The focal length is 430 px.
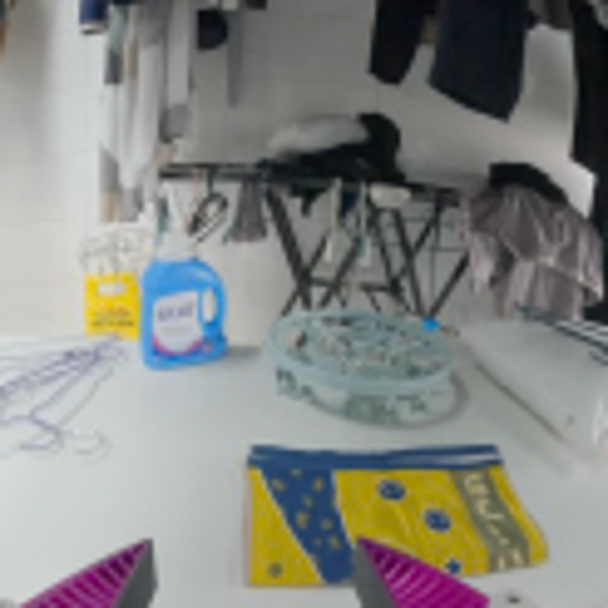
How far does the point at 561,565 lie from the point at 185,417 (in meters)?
0.542

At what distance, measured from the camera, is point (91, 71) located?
148.9 cm

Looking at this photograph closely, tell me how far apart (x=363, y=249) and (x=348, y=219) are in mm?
175

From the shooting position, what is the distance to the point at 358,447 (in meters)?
0.559

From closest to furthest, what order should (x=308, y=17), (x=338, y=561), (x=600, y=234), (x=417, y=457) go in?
(x=338, y=561), (x=417, y=457), (x=600, y=234), (x=308, y=17)

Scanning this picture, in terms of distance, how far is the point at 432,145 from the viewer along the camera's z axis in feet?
5.660

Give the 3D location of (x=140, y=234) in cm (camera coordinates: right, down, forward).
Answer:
(-46.9, -21.8, 120.3)

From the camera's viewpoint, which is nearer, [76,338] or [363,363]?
[363,363]

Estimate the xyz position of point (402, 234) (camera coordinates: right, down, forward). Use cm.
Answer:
(30.6, -22.1, 131.1)

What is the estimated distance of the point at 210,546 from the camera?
1.217 ft

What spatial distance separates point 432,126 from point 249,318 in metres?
1.202

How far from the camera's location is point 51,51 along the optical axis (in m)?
1.409

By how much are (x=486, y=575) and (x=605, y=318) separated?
4.747 feet

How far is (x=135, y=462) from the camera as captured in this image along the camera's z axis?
47.6 cm

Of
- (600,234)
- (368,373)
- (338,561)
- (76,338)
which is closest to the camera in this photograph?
(338,561)

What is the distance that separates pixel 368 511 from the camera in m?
0.429

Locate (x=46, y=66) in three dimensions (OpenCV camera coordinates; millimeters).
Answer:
(-1059, -1123, 1432)

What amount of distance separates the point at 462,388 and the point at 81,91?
180.3 cm

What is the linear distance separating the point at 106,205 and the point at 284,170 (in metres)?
0.554

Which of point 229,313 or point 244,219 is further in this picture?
point 229,313

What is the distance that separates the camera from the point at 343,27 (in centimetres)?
150.7

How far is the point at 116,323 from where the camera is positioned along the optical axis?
1.655 metres

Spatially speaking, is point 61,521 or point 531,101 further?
point 531,101
